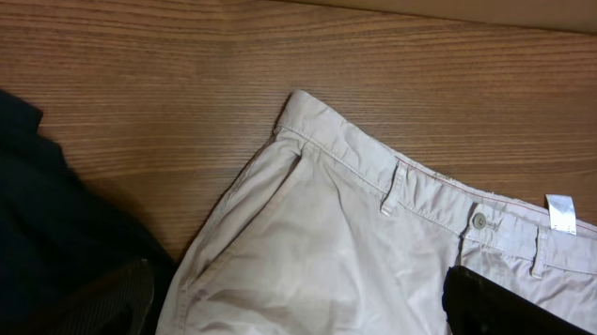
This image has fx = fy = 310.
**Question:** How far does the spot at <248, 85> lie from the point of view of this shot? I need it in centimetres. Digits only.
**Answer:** 29.0

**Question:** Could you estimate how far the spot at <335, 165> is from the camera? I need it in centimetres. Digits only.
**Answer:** 28.9

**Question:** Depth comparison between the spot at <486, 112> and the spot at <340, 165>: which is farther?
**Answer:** spot at <486, 112>

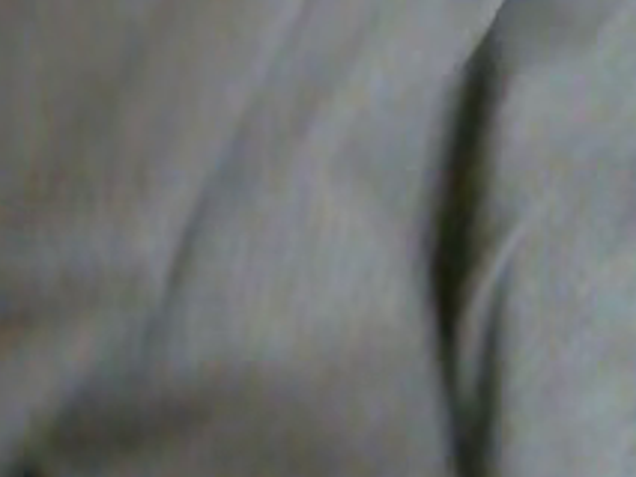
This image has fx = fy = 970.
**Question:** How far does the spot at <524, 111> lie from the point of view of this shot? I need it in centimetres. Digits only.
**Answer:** 20.8

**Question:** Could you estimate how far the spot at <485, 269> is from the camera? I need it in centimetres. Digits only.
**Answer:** 20.1

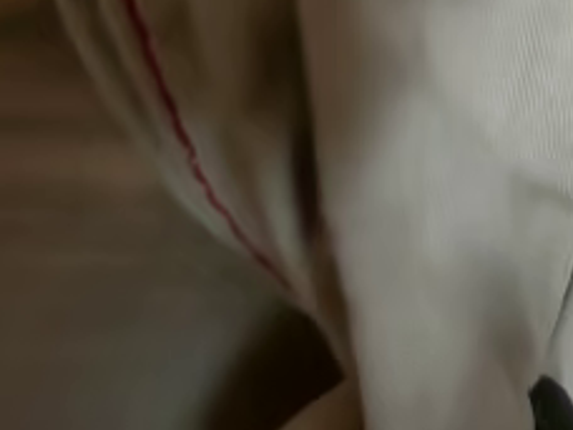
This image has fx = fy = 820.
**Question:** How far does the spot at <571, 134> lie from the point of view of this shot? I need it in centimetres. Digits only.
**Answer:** 11.1

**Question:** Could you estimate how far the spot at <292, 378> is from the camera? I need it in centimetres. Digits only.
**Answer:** 13.3

